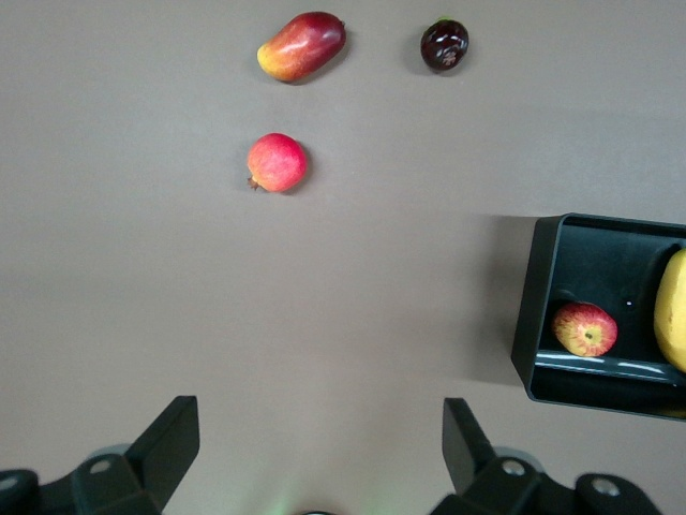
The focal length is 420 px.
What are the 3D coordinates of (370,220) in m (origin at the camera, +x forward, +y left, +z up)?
(0.612, -0.035, 0.061)

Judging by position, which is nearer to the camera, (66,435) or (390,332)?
(390,332)

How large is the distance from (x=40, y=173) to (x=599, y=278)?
2.838 feet

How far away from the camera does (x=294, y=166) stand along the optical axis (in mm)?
554

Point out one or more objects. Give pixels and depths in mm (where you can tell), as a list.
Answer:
- banana (673, 323)
- apple (583, 329): 545 mm

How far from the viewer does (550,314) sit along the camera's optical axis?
0.610m

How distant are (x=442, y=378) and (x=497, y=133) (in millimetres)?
370

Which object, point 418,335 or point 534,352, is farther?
point 418,335

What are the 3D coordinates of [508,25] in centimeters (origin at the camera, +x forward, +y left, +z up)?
(55.6, -21.9, 32.0)

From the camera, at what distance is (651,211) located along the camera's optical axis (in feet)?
1.893

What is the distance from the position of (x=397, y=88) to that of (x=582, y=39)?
25.2 cm

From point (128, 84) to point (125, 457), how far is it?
2.125 ft

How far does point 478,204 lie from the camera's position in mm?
596

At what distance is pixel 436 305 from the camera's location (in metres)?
0.624

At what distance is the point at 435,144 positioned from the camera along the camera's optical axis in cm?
58.8

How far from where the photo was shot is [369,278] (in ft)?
2.055

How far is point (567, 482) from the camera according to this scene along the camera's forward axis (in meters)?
0.649

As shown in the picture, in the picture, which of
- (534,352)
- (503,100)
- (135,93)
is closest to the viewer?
(534,352)
